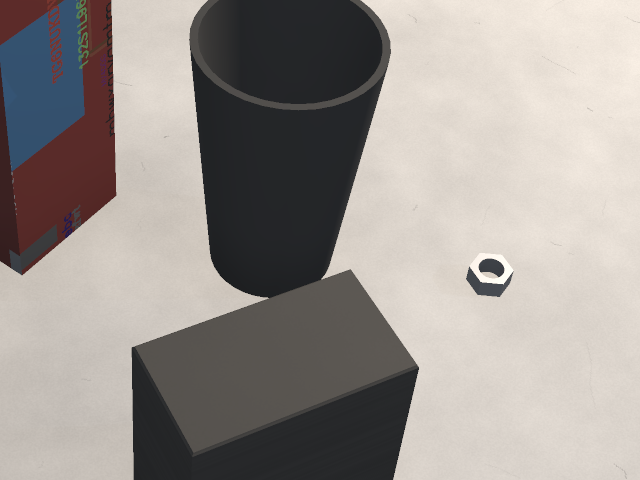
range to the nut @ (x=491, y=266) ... 600 mm
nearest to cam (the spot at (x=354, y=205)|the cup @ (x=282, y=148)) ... the cup @ (x=282, y=148)
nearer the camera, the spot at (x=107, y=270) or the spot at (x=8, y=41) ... the spot at (x=8, y=41)
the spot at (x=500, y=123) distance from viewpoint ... 665 mm
